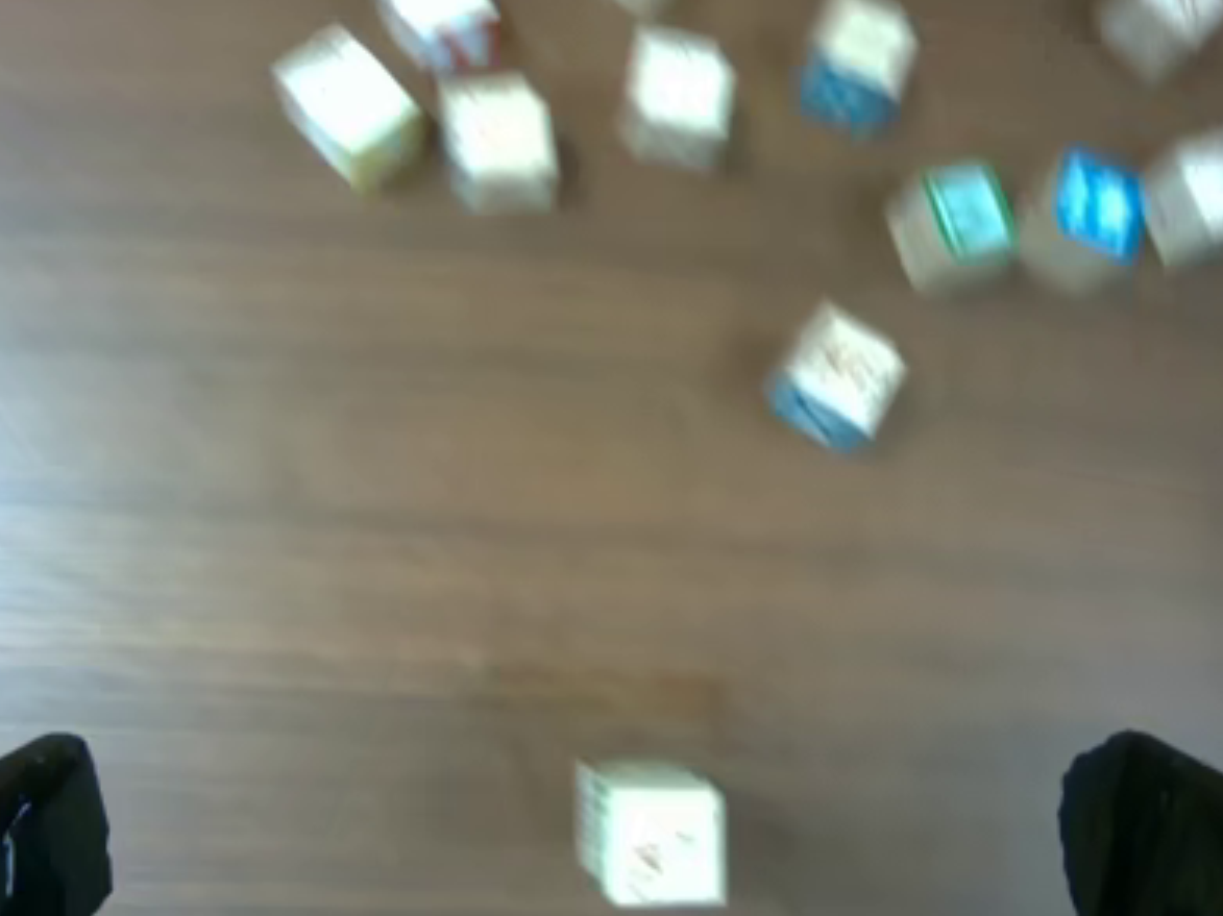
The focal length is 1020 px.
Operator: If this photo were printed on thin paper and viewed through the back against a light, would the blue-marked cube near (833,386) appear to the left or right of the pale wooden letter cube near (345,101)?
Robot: left
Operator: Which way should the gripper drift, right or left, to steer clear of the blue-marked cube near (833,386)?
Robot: left
